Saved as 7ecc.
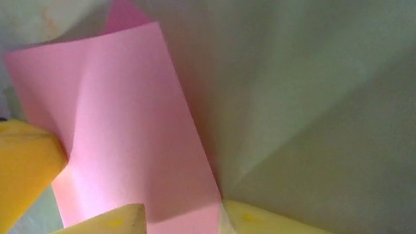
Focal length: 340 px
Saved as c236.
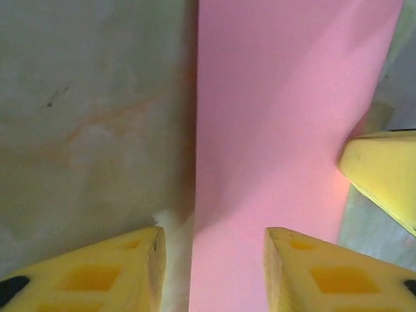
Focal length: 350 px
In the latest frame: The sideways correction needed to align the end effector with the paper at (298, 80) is 2.8cm to the right.
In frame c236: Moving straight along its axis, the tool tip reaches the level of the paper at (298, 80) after 3.8cm.
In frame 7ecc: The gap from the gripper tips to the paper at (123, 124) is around 3.2cm.
